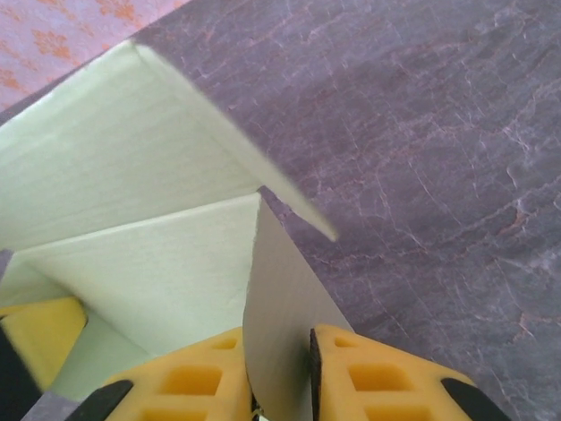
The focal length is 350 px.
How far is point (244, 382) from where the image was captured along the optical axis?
6.5 centimetres

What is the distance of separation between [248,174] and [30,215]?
0.283 ft

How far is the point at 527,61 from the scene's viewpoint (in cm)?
20.2

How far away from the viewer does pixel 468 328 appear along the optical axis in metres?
0.169

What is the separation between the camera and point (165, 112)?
0.233 feet

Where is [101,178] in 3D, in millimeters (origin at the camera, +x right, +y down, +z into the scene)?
(-47, -8, 93)

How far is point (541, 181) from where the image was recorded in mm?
176

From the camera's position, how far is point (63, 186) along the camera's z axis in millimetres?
99

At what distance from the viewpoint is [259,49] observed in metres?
0.329

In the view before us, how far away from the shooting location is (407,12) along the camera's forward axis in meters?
0.259

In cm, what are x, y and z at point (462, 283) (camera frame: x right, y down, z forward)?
(9.3, 3.7, 17.7)

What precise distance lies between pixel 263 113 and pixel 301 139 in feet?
0.167

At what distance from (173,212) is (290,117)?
19.8 cm

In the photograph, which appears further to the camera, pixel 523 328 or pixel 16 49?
pixel 16 49

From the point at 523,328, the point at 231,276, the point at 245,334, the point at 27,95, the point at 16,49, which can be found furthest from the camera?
the point at 27,95

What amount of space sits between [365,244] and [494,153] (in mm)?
88

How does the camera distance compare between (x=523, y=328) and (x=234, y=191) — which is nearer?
(x=234, y=191)
